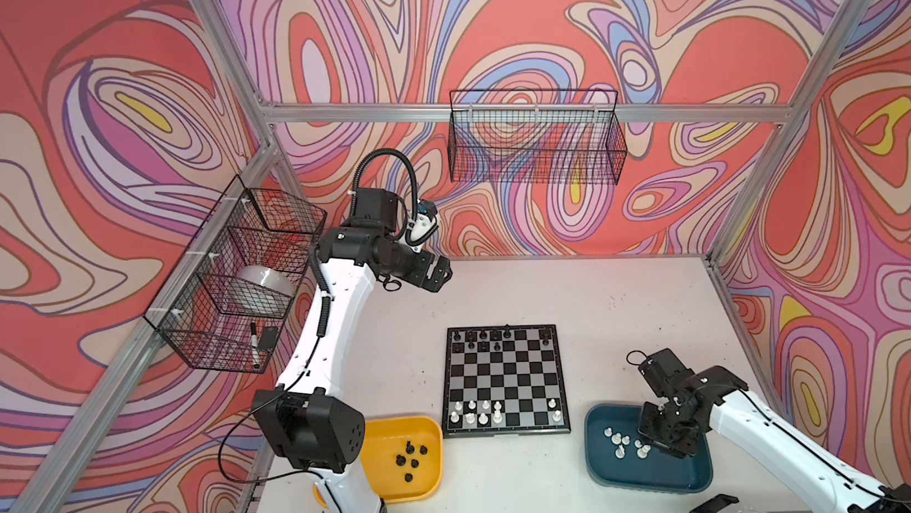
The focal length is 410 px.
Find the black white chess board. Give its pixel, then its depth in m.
(499, 380), 0.956 m
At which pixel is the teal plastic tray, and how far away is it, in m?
(616, 460), 0.857 m
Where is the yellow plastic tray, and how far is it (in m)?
(403, 456), 0.850 m
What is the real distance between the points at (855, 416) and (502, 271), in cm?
89.2
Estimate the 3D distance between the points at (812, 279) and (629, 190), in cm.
47.8
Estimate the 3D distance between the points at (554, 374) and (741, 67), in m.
0.79
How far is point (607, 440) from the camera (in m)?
0.88
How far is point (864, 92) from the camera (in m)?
0.76
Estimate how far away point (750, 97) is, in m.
0.93
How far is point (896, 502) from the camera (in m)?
0.41
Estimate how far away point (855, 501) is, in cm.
42.3
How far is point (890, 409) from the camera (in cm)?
70.4
